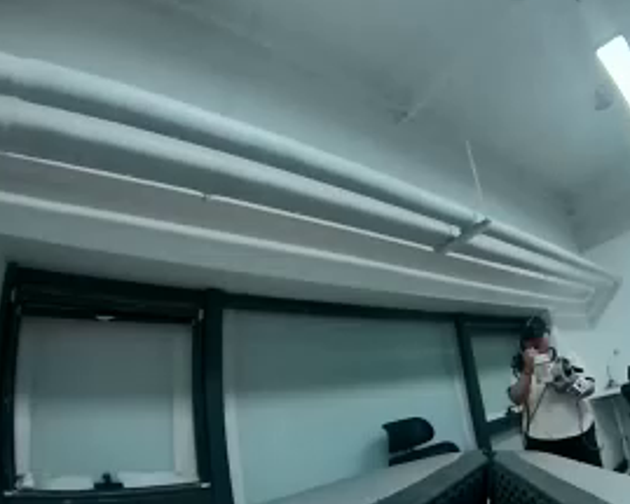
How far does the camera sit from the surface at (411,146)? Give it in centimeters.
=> About 233.6cm from the camera.
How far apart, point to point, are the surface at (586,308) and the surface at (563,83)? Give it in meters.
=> 2.356m
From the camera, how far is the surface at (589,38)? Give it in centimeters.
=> Close to 165.9cm.
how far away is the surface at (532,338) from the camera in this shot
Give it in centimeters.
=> The surface at (532,338) sits about 162.8cm away.
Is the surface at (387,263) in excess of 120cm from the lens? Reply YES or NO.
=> YES
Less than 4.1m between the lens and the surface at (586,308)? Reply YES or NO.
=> YES
